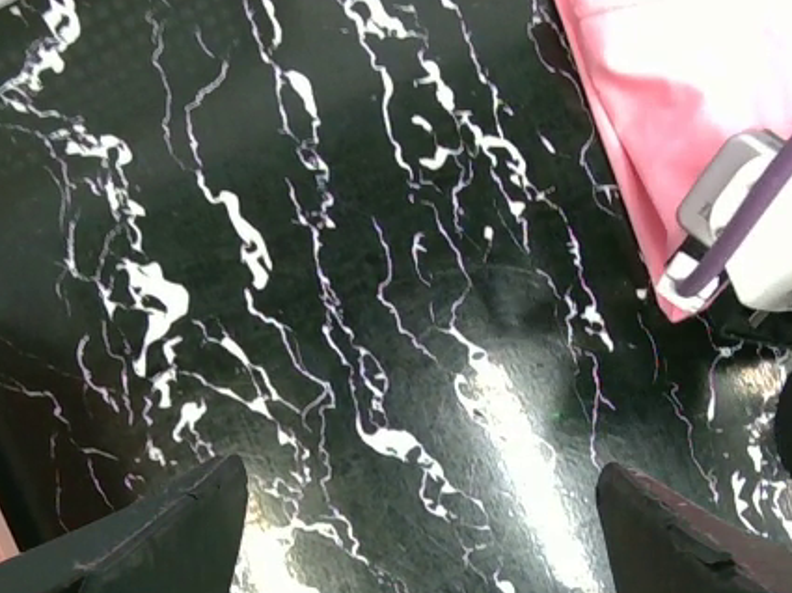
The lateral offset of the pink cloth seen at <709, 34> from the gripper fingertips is 0.149 m to the right.
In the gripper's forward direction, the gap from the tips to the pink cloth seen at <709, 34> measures 0.312 m.
